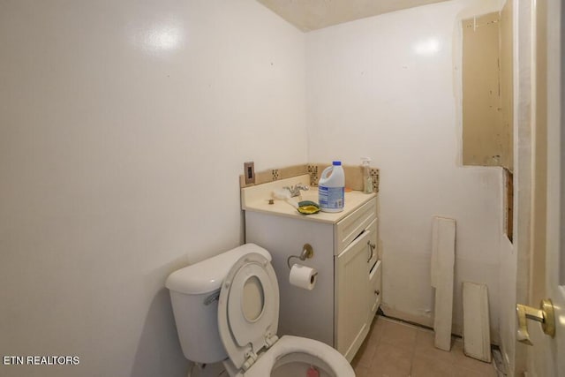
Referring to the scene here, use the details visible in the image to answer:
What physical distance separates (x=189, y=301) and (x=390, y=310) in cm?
155

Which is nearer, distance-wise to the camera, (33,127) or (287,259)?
(33,127)

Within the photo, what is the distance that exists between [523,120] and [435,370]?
1.38 metres

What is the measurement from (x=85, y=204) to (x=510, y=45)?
1.91 meters

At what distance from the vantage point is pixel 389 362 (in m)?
1.65

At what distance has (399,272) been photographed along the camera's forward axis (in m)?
1.98

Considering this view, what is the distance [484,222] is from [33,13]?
2266mm

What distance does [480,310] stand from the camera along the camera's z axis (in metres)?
1.71

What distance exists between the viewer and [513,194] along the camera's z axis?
4.32 feet

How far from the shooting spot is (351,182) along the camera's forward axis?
209 centimetres

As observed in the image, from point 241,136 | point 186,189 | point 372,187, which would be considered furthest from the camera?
point 372,187

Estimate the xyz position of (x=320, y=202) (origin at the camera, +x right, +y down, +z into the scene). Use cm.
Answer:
(20, 7, 144)

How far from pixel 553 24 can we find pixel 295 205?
123 cm

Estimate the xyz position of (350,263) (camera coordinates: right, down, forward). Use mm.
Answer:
(361, 396, 1487)

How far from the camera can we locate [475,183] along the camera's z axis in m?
1.70

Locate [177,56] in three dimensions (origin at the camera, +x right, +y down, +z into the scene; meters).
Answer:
(-0.46, -0.57, 1.22)

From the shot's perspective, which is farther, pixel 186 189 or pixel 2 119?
pixel 186 189

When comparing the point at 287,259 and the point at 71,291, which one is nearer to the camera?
the point at 71,291

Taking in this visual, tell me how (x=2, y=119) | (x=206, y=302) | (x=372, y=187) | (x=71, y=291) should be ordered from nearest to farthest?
(x=2, y=119) < (x=71, y=291) < (x=206, y=302) < (x=372, y=187)

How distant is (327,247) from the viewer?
1.35m

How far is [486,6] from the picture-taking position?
158cm

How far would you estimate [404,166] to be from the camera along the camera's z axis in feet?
6.20

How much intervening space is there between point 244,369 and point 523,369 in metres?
1.11
